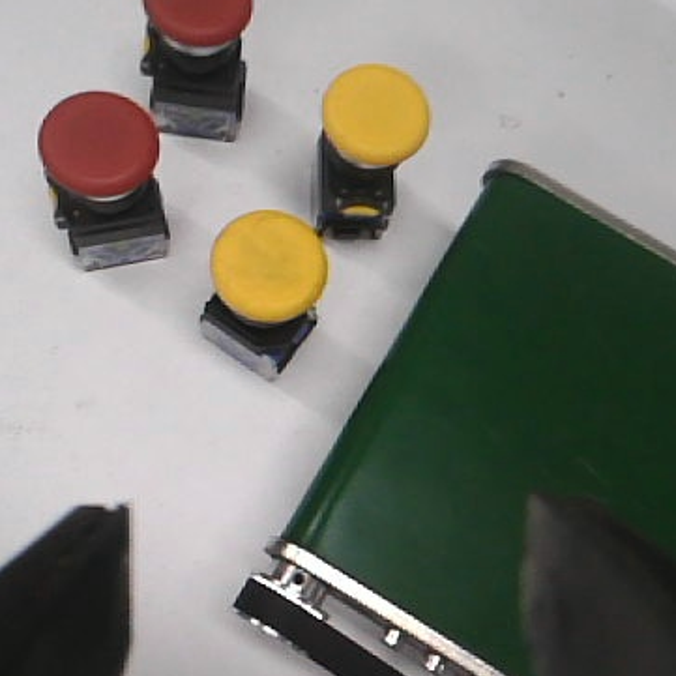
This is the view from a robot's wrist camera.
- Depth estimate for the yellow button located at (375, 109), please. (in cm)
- 31.5 cm
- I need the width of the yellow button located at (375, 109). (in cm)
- 3.7 cm
